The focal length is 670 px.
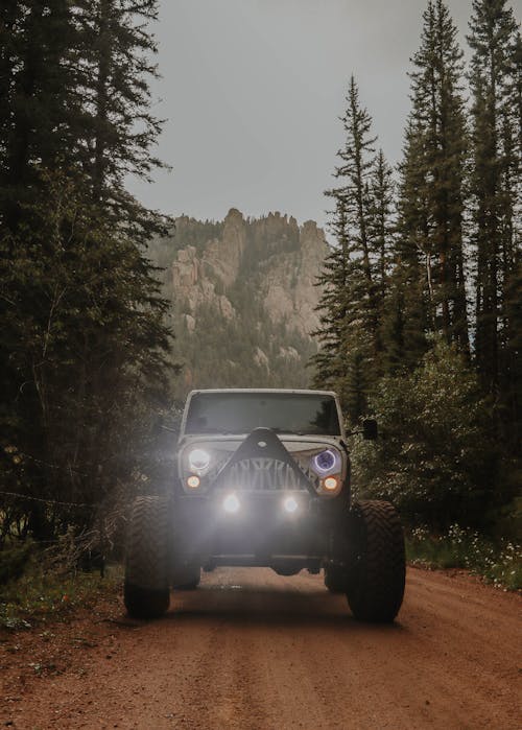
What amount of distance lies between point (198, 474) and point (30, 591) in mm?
2966

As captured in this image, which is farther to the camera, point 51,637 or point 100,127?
point 100,127

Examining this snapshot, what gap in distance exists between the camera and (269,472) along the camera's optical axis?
6910 mm

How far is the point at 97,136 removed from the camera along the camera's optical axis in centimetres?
1973

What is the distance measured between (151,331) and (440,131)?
20280 millimetres

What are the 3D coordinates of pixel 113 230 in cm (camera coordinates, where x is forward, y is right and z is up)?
(1658, -367, 335)

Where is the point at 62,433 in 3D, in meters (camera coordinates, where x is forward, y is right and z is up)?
(13.71, -4.09, -1.42)

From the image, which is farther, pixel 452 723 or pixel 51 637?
pixel 51 637

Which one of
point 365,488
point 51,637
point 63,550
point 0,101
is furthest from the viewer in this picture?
point 365,488

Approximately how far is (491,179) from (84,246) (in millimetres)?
26257

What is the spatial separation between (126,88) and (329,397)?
53.8 ft

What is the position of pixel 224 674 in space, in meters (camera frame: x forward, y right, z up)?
(5.15, -0.28, -2.39)

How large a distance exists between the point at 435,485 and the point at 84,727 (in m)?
17.3

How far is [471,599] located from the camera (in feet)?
33.6

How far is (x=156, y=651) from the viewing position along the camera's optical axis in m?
5.87

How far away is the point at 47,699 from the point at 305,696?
1.75 m

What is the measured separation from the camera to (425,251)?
34.6 metres

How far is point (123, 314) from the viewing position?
606 inches

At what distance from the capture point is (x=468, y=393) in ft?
68.3

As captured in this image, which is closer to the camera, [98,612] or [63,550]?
[98,612]

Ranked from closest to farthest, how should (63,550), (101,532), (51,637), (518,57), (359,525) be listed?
(51,637), (359,525), (63,550), (101,532), (518,57)

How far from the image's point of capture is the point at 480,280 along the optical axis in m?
35.8

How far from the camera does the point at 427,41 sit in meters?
35.6
